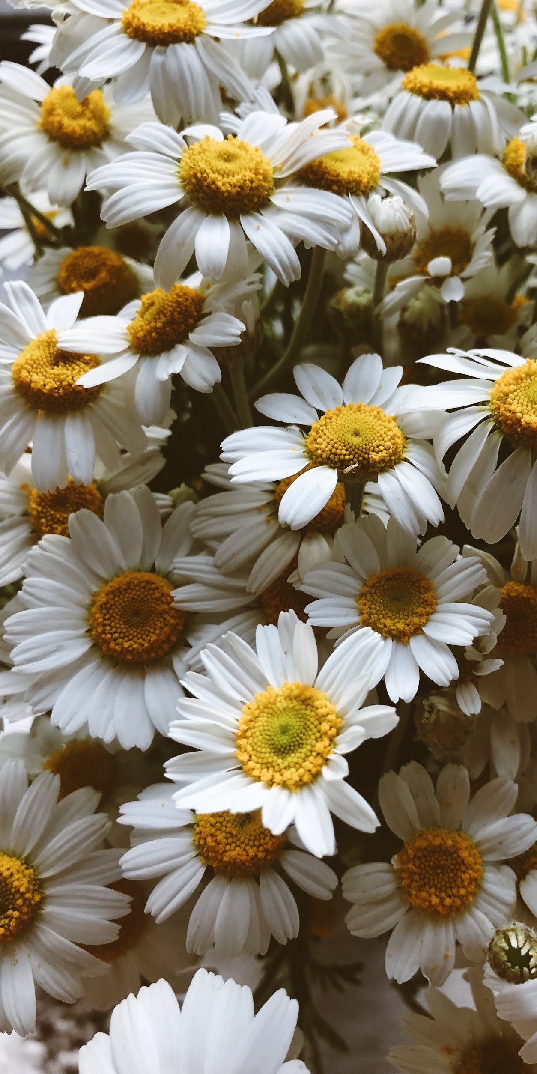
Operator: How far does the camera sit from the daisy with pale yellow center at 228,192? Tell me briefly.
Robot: 19.1 centimeters.
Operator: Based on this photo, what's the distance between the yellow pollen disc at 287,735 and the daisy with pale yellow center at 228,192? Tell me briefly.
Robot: About 7.6 centimeters, straight-line.
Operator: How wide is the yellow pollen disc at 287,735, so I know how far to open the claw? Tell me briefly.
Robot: 1.4 centimeters wide.
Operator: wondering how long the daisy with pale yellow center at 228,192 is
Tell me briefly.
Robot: Approximately 3.7 centimeters.
